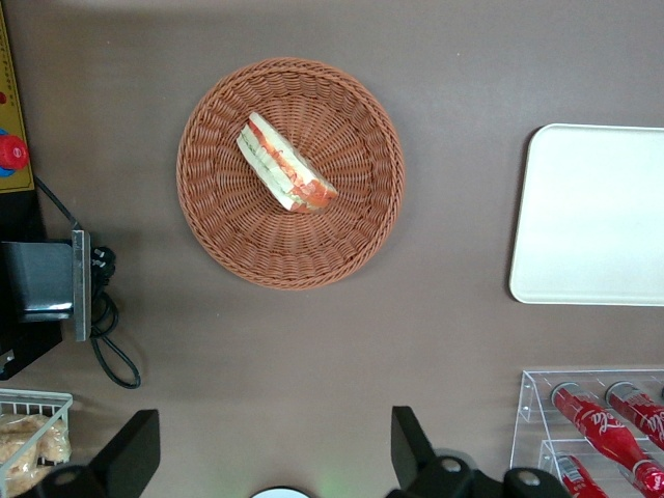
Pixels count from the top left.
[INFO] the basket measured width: 294 millimeters
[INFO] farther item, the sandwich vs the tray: the tray
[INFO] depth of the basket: 556 millimeters
